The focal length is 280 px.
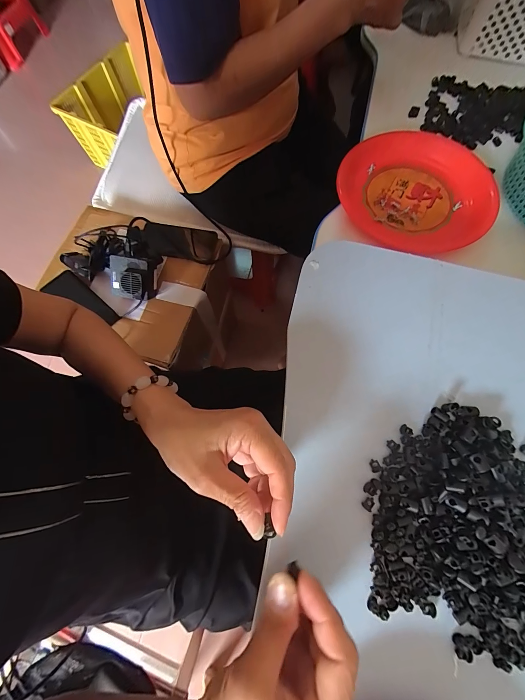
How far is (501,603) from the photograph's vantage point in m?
0.228

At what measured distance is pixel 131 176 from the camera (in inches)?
25.48

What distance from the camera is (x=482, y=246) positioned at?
0.387 meters

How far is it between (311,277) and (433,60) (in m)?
0.547

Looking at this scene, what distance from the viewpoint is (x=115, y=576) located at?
305mm

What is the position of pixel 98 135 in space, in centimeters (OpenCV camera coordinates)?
(-56.6, -73.8, 96.5)

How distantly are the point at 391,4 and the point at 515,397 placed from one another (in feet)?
1.697

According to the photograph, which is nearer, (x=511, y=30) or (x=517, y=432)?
(x=517, y=432)

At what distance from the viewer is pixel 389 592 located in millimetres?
237

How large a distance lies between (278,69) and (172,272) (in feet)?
1.236

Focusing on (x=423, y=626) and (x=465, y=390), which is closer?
(x=423, y=626)

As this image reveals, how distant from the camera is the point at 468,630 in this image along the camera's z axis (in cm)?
23.1

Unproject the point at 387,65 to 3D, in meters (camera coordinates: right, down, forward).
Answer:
(0.217, -0.494, 0.487)

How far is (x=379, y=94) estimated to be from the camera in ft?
1.574

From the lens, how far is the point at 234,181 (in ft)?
1.982

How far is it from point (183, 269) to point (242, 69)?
333 millimetres

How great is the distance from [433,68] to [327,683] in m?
0.820

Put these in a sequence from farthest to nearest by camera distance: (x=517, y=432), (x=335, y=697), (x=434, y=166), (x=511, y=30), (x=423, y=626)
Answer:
(x=511, y=30) > (x=434, y=166) > (x=517, y=432) > (x=423, y=626) > (x=335, y=697)

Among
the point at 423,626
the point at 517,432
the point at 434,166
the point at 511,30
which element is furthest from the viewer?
the point at 511,30

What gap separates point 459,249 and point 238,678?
1.603ft

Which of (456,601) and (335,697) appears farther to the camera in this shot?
(456,601)

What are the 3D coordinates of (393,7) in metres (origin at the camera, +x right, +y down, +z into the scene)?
(0.175, -0.457, 0.374)

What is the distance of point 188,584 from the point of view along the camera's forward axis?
1.191ft
